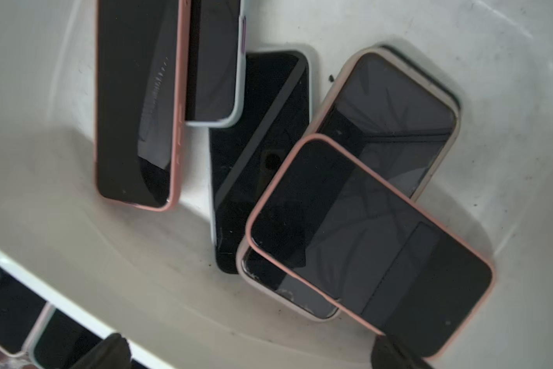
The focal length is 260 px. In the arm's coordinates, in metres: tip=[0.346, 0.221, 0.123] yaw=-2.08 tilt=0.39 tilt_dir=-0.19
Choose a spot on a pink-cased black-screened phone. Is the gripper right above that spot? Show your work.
Pink-cased black-screened phone: pixel (371, 242)
Spot straight below the gripper: (267, 268)
Gap right in the image ≈ 0.061 m
Gap up in the image ≈ 0.018 m
Image right, in the arm's axes = (cos(yaw), sin(yaw)) = (cos(-2.08), sin(-2.08)) = (-0.487, -0.873)
Image up, in the arm's axes = (-sin(yaw), cos(yaw)) = (0.873, -0.487)
Move = gap right · image right + gap up · image up = 0.061 · (-0.487, -0.873) + 0.018 · (0.873, -0.487) = (-0.014, -0.062) m
Goal = tip + move = (0.346, 0.221) + (-0.014, -0.062) = (0.332, 0.159) m
Length of the move = √((-0.014)² + (-0.062)²) = 0.064 m
Lined up (within 0.02 m)? 0.064 ≥ 0.02, so no
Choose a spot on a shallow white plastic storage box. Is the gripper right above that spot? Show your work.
Shallow white plastic storage box: pixel (7, 121)
Spot straight below the gripper: (267, 268)
Gap right in the image ≈ -0.174 m
Gap up in the image ≈ 0.087 m
Image right, in the arm's axes = (cos(yaw), sin(yaw)) = (cos(-2.08), sin(-2.08)) = (-0.487, -0.873)
Image up, in the arm's axes = (-sin(yaw), cos(yaw)) = (0.873, -0.487)
Move = gap right · image right + gap up · image up = -0.174 · (-0.487, -0.873) + 0.087 · (0.873, -0.487) = (0.161, 0.110) m
Goal = tip + move = (0.346, 0.221) + (0.161, 0.110) = (0.507, 0.331) m
Length of the move = √(0.161² + 0.110²) = 0.195 m
Lined up (within 0.02 m)? 0.195 ≥ 0.02, so no
